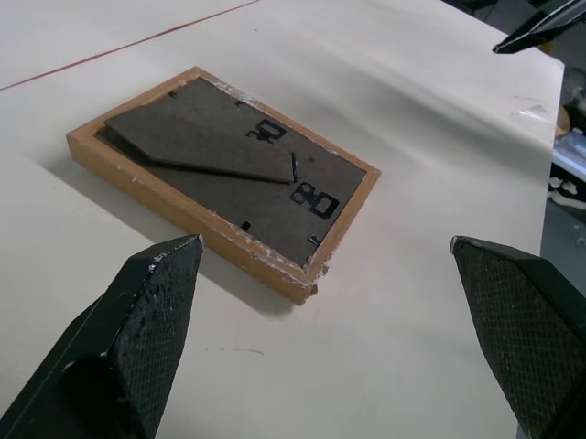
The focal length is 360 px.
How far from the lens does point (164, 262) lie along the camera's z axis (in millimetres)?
75

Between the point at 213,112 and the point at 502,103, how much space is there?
37.8 cm

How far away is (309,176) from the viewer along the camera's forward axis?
0.235 metres

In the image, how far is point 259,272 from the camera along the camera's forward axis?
7.59 inches

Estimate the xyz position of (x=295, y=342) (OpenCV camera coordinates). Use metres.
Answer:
(0.001, 0.062, 0.183)

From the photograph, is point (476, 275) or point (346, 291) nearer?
point (476, 275)

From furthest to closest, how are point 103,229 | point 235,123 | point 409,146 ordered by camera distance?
point 409,146
point 235,123
point 103,229

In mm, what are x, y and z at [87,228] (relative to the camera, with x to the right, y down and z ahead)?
(-110, 4, 192)

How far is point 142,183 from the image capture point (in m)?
0.192

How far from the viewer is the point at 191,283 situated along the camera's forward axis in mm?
93

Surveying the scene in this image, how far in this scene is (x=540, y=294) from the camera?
0.216 ft

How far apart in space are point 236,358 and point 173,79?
19.6 centimetres

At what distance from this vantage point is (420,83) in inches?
16.22

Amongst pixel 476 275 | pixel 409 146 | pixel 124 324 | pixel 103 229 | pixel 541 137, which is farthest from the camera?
pixel 541 137

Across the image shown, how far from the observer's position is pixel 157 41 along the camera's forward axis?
0.319 meters

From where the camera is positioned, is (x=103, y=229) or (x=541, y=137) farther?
(x=541, y=137)

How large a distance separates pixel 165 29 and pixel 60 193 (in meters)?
0.213

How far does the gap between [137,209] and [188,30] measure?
22.6 cm

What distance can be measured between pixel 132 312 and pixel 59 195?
0.174 metres

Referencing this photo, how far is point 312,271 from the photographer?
18.9cm

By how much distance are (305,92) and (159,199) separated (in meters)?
0.194

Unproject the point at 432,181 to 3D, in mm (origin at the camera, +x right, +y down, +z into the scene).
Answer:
(116, -33, 302)

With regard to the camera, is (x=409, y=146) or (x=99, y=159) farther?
(x=409, y=146)
